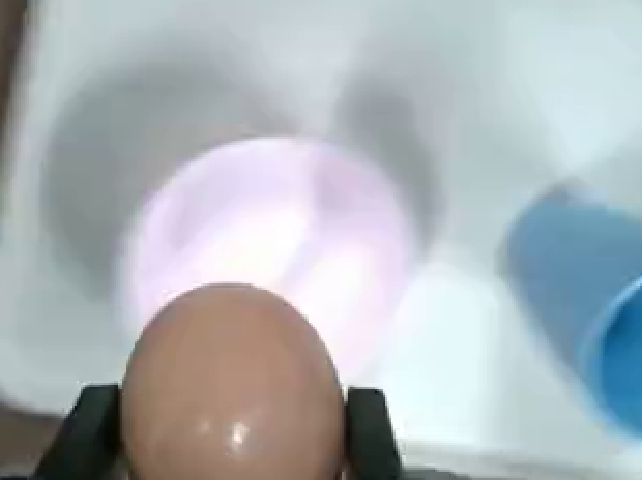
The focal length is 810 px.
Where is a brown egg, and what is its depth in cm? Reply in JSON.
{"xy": [230, 421], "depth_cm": 12.8}
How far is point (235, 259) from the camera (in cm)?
36.5
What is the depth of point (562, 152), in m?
0.383
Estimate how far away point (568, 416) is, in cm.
42.7
